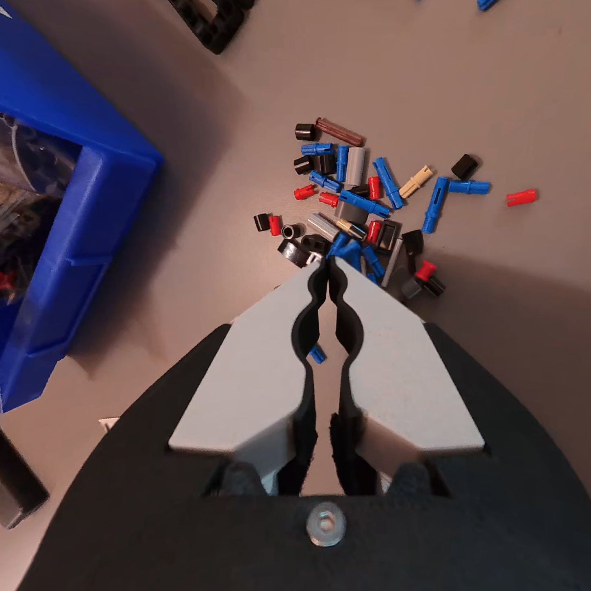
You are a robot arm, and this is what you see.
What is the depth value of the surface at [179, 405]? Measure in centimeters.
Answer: 7.5
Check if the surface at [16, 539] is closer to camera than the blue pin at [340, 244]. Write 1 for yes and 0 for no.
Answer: 0
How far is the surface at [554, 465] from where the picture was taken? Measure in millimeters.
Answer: 55
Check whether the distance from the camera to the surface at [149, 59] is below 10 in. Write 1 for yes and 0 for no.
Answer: 1
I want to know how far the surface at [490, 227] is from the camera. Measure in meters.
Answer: 0.133
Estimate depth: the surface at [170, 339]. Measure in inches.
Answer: 9.0
